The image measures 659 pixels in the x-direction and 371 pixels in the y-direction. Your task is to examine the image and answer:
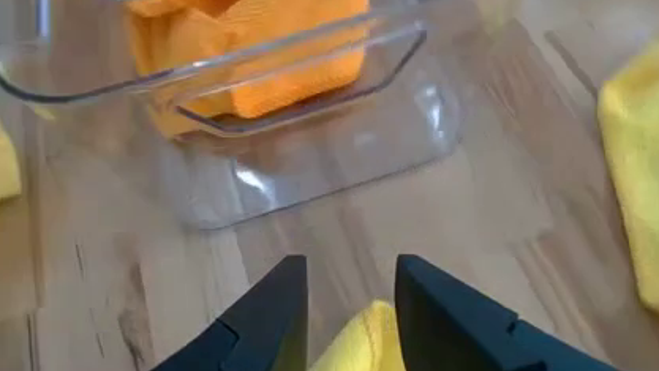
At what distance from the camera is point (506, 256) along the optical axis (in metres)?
0.208

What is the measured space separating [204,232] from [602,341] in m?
0.163

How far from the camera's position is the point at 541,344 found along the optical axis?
6.8cm

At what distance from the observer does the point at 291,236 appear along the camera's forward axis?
22.1cm

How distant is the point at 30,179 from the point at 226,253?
4.52 inches

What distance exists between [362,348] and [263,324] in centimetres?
11.3

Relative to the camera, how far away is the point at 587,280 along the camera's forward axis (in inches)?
7.90

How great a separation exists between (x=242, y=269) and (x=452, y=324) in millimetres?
151

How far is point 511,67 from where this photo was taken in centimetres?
25.6

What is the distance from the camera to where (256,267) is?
21.5 cm

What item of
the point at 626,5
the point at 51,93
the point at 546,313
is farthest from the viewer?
the point at 626,5

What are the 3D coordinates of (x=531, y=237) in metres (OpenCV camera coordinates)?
(0.081, 0.021, 0.211)

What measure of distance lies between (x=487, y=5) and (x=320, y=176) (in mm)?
109

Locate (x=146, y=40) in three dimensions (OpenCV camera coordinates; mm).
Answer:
(-87, -69, 238)

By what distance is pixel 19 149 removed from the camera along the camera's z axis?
26.0cm

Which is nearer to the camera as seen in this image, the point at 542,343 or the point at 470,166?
the point at 542,343

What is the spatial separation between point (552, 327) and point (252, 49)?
148 millimetres

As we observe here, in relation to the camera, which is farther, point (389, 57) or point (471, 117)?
point (471, 117)

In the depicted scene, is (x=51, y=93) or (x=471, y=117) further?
(x=471, y=117)

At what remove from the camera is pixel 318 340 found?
0.649 ft

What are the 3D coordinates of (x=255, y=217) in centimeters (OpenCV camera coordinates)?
(-3.3, 1.4, 22.8)

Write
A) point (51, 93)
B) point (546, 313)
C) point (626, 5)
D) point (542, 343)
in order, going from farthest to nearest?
point (626, 5) > point (546, 313) > point (51, 93) > point (542, 343)

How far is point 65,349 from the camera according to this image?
0.204 meters
